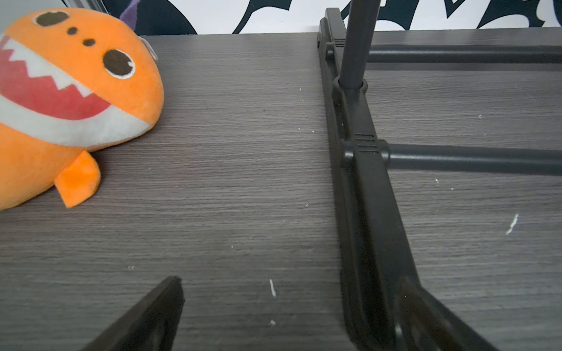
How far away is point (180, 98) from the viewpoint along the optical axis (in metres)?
0.262

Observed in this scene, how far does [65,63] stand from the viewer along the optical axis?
163mm

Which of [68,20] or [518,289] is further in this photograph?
[68,20]

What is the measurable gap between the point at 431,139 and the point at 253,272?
20.2 centimetres

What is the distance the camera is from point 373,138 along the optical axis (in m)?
0.161

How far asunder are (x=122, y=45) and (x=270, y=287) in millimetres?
219

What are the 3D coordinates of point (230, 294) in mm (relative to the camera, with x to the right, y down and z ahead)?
(-32, 70, 143)

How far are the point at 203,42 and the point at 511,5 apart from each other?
52.4cm

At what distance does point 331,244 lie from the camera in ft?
0.516

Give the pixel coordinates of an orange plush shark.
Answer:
[56,105]

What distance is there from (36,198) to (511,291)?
14.07 inches

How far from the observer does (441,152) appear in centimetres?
16.4

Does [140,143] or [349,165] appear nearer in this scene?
[349,165]

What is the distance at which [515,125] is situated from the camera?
8.81 inches

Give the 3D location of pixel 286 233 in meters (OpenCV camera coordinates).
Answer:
(0.005, 0.039, 0.163)

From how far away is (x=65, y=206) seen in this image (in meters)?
0.184

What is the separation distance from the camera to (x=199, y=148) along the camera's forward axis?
8.49 inches
